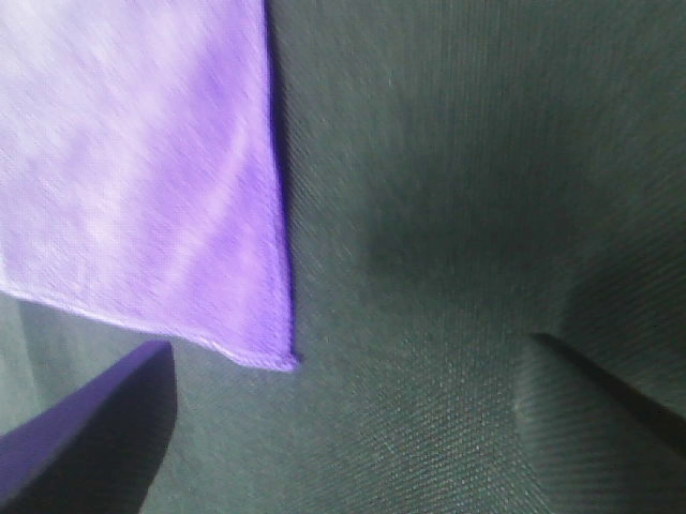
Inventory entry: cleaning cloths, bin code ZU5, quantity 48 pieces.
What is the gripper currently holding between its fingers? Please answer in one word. Nothing
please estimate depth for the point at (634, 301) About 12.4 centimeters
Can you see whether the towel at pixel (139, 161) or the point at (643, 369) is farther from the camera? The towel at pixel (139, 161)
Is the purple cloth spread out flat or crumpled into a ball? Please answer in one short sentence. The purple cloth is spread out flat.
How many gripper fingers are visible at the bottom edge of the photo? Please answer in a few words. Two gripper fingers.
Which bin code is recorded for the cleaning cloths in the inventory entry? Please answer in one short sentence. The recorded bin code is ZU5.
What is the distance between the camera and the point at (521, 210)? About 13.2 centimeters
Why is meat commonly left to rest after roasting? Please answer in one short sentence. Resting helps the meat retain its juices when it is carved.
